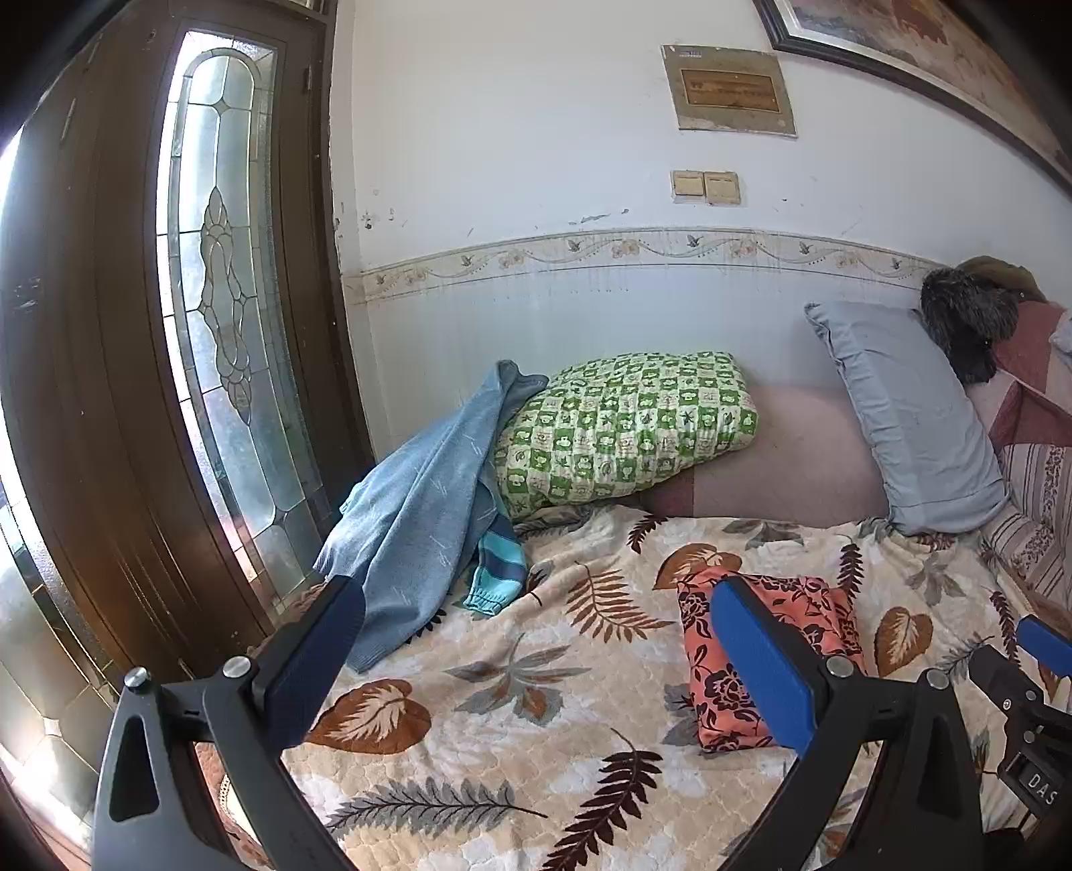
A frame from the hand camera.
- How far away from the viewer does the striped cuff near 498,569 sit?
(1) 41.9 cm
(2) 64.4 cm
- 2
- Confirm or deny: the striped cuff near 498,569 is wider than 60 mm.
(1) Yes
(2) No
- 1
